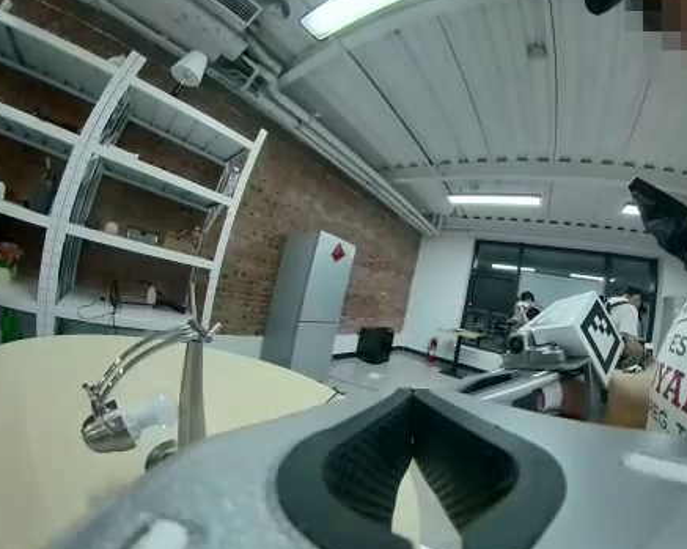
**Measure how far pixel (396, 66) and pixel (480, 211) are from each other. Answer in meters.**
2.94 m

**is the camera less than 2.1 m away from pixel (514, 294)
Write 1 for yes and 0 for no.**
0

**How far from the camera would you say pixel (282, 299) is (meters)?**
2.31 m

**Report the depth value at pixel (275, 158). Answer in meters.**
2.30 m

